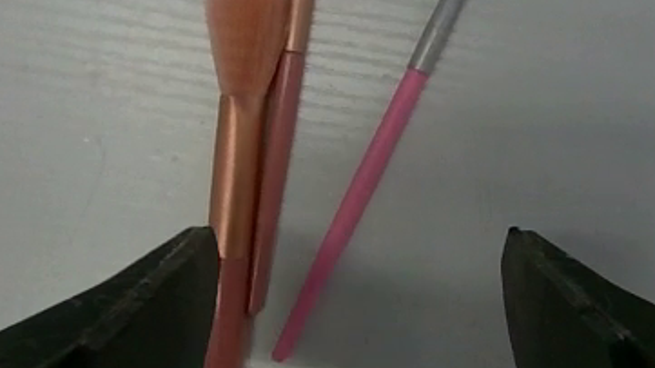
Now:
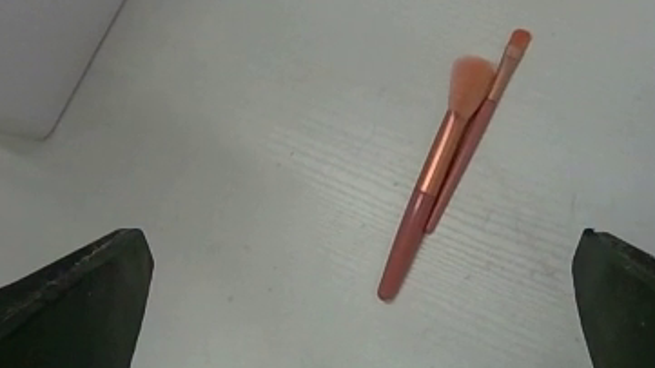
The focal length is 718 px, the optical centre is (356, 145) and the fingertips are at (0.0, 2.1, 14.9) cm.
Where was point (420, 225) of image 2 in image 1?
[236, 314]
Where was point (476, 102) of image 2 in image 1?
[268, 66]
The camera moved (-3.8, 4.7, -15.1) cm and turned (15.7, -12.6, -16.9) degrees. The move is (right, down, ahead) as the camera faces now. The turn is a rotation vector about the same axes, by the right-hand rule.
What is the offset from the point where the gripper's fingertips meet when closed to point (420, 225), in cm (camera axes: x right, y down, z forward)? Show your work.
Same point in image 1: (236, 314)
Lens distortion: small
With the camera's turn undone = (236, 314) rotated by (-15.7, 12.6, 16.9) degrees = (312, 509)
Parallax in y = 509 - 225 = 284 px
Pixels from centre = 509 - 145 = 364 px
Depth = (focal length · move down - pixels from centre · move ahead) / parallax = (718 · 4.7 - 364 · (-15.1)) / 284 = (3374.6 - (-5496.4)) / 284 = 8871 / 284 = 31.2 cm
Right of the camera = (x - centre x) · depth / focal length = (420 - 356) · 31.2 / 718 = 2.8 cm
Down from the camera = (y - centre y) · depth / focal length = (225 - 145) · 31.2 / 718 = 3.5 cm
Offset = (right, down, depth) - fingertips = (2.8, 3.5, 31.2) - (0.0, 2.1, 14.9) = (2.8, 1.4, 16.3) cm
Between the fingers? no
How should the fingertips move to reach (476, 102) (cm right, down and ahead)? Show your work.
Same point in image 1: (268, 66)
Lens distortion: small
With the camera's turn undone = (268, 66) rotated by (-15.7, 12.6, 16.9) degrees = (423, 263)
Parallax in y = 263 - 102 = 161 px
Pixels from centre = 263 - 145 = 118 px
Depth = (focal length · move down - pixels from centre · move ahead) / parallax = (718 · 4.7 - 118 · (-15.1)) / 161 = (3374.6 - (-1781.8)) / 161 = 5156.4 / 161 = 32.0 cm
Right of the camera = (x - centre x) · depth / focal length = (476 - 356) · 32.0 / 718 = 5.3 cm
Down from the camera = (y - centre y) · depth / focal length = (102 - 145) · 32.0 / 718 = -1.9 cm
Offset = (right, down, depth) - fingertips = (5.3, -1.9, 32.0) - (0.0, 2.1, 14.9) = (5.3, -4.0, 17.1) cm
Between the fingers? no
